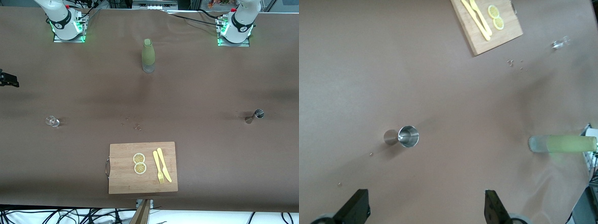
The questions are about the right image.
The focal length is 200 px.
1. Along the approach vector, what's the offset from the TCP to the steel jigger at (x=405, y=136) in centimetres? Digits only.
26.7
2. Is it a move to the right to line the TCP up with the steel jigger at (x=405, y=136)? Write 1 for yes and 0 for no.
0
